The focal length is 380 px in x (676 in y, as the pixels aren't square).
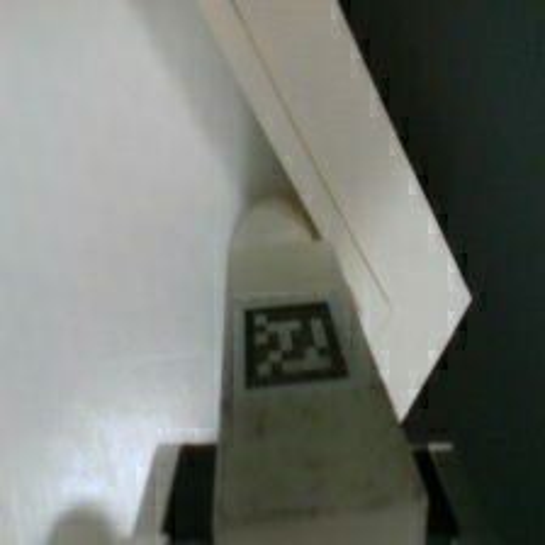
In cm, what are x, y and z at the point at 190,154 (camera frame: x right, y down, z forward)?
(-2.9, -2.2, 13.0)

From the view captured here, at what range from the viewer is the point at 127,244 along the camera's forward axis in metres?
0.13

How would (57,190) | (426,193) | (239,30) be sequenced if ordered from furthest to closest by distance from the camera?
(426,193) > (57,190) > (239,30)

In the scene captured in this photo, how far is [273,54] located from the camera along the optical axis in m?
0.10

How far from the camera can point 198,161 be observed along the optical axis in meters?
0.13

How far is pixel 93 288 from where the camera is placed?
0.437ft

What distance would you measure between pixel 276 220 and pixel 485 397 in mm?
109

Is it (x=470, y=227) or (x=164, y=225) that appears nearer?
(x=164, y=225)

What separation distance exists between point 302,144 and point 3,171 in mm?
96

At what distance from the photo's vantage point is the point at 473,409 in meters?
0.17

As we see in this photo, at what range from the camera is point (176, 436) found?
147 mm

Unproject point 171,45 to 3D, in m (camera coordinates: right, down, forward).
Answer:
(-0.034, -0.040, 0.123)

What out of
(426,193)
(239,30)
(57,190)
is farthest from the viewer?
(426,193)

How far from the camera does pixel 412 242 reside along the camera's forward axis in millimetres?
121

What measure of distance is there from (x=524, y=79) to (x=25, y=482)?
0.20 meters

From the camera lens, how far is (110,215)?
0.13 metres

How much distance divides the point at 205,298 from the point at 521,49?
128 millimetres

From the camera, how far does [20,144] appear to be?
0.402 feet

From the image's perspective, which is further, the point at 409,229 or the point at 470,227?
the point at 470,227

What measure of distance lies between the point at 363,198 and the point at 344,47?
0.03m

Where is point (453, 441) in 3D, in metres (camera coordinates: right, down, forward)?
(0.079, 0.043, 0.172)

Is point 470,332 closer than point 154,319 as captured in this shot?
No
